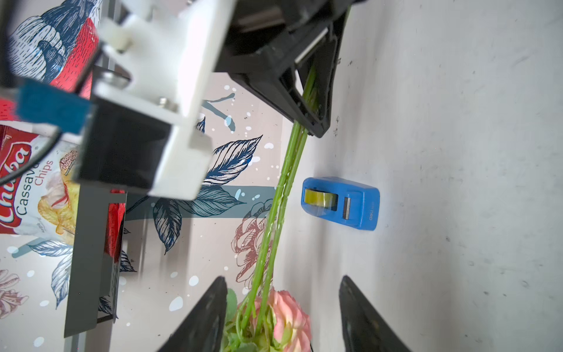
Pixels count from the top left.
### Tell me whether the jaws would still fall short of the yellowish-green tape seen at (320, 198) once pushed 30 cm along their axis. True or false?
False.

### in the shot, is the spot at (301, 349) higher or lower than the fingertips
Lower.

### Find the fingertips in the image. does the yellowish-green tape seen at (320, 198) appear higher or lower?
Higher.

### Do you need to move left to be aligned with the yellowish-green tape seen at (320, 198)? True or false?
False.

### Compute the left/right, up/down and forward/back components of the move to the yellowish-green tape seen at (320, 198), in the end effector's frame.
Right 5.6 cm / down 6.7 cm / forward 17.0 cm.

